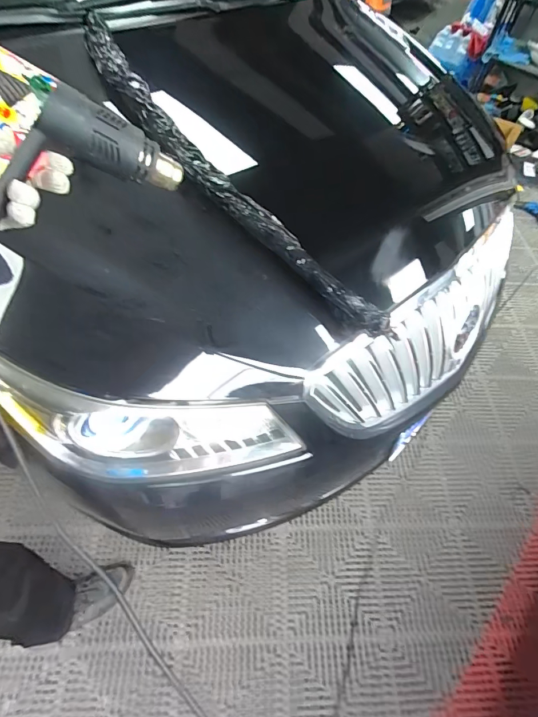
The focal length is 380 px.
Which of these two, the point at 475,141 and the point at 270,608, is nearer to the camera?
the point at 270,608

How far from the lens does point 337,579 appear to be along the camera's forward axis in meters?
1.14

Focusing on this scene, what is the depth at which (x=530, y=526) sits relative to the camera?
121.4 cm

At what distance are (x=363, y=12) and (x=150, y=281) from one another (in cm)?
110.2

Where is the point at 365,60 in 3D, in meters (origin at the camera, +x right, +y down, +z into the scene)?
(0.356, -1.105, 1.360)

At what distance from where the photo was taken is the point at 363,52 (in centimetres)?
131.1

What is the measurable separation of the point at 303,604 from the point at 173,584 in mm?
371

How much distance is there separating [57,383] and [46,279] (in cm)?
15.7

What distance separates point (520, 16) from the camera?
1605mm

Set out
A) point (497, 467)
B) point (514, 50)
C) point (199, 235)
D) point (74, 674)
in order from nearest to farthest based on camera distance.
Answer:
point (199, 235), point (74, 674), point (497, 467), point (514, 50)

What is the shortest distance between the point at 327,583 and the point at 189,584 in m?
0.40

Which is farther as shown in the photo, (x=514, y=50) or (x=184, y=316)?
(x=514, y=50)

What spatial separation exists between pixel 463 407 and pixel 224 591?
1.03 meters

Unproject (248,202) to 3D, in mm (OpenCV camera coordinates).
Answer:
(-33, -261, 629)

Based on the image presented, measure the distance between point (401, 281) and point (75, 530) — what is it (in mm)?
1156

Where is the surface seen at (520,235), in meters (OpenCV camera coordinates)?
(1.239, -0.608, 1.823)

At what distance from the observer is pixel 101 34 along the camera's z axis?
0.69 m

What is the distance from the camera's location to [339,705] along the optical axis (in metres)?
1.00

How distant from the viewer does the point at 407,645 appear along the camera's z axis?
3.492 feet

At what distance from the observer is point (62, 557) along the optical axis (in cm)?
110.5

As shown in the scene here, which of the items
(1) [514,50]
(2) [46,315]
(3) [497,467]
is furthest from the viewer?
(1) [514,50]

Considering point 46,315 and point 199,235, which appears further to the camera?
point 199,235

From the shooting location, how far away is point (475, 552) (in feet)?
3.89
